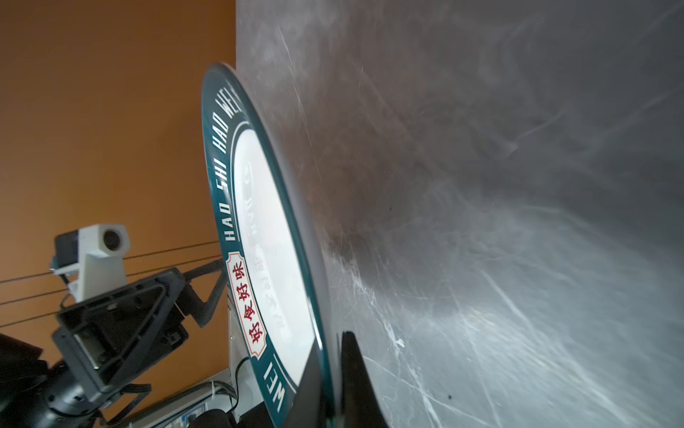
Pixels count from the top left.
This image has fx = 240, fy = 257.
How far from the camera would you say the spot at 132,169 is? 16.4 inches
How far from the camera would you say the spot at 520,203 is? 4.8 inches
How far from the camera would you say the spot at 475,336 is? 5.8 inches
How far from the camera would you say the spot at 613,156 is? 3.8 inches
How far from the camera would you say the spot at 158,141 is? 16.8 inches
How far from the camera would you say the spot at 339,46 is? 8.4 inches
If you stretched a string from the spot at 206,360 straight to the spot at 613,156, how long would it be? 31.5 inches
